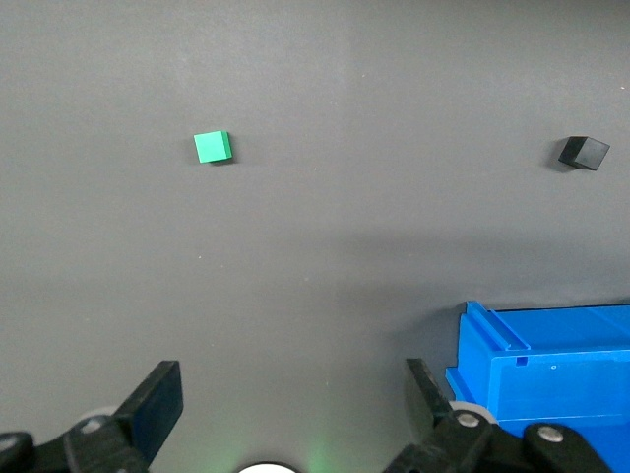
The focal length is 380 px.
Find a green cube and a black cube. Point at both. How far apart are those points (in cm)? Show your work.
Green cube: at (212, 148), depth ≈ 48.5 cm
Black cube: at (584, 152), depth ≈ 49.7 cm
Difference across the image ≈ 48.5 cm
Depth difference = 49.7 - 48.5 = 1.2 cm
Total distance = √(difference across the image² + depth difference²) = √(48.5² + 1.2²) = 48.5 cm
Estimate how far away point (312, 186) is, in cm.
53.1
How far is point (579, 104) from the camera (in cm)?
50.7
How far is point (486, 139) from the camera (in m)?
0.518
